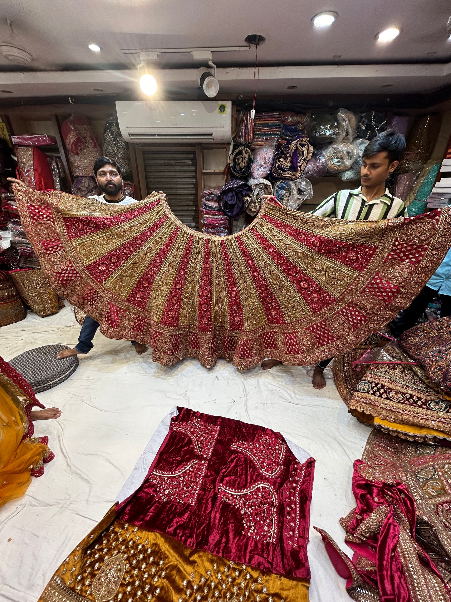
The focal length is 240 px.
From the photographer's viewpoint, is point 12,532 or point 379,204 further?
point 379,204

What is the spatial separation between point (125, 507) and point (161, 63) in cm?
328

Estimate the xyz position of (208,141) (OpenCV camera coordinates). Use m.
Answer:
(-0.19, -1.82, 2.71)

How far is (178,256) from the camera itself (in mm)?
1622

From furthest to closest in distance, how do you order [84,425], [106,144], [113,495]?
[106,144]
[84,425]
[113,495]

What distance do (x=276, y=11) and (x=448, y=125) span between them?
2299 mm

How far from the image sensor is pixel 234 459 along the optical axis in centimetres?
127

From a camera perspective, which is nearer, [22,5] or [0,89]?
[22,5]

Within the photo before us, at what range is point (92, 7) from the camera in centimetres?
150

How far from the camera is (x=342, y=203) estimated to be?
1.53 metres

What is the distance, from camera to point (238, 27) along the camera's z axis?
5.50ft

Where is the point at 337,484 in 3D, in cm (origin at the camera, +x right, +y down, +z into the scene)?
(57, 93, 120)

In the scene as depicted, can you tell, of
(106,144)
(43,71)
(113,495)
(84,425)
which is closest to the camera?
(113,495)

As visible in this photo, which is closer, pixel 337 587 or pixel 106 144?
pixel 337 587

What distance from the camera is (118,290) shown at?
1634 mm

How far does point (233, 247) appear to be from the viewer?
1586 millimetres

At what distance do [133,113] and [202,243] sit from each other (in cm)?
203

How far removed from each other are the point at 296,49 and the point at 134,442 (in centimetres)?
311

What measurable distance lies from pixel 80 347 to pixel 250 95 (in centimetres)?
304

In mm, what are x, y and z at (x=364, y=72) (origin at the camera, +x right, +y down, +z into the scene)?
(1227, -2020, 2102)

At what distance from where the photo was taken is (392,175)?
2.77m

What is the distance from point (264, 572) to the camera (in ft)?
2.96

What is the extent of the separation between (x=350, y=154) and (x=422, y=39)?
2.91 feet
